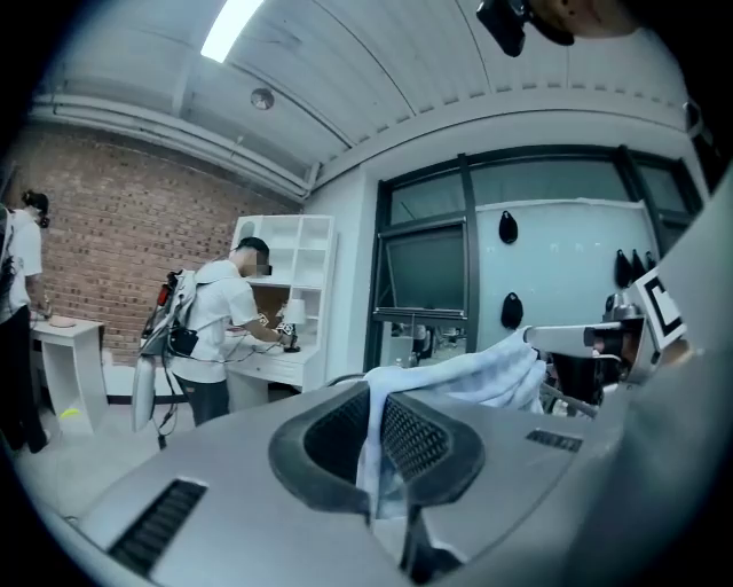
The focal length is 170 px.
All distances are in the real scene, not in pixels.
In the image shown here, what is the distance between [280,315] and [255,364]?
0.564 meters

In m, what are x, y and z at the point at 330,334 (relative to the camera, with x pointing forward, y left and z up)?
(1.563, 0.355, -0.381)

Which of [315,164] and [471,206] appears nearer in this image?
[471,206]

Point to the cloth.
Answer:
(458, 377)

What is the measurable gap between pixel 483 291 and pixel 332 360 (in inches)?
54.71

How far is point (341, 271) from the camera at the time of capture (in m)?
1.586

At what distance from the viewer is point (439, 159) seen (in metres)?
1.389

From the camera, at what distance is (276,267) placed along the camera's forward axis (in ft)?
5.042

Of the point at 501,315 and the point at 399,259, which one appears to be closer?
the point at 501,315

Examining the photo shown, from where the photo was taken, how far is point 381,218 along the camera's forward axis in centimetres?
179.1

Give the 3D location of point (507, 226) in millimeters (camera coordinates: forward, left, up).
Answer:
(1067, -1059, 509)

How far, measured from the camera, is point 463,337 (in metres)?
1.274

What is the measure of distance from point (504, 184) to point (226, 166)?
9.263 ft

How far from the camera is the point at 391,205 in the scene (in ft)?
6.252

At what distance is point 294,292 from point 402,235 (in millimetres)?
1135

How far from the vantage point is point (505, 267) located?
108.9 cm

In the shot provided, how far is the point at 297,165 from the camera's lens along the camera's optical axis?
1.883 m

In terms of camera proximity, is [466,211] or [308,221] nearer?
[466,211]
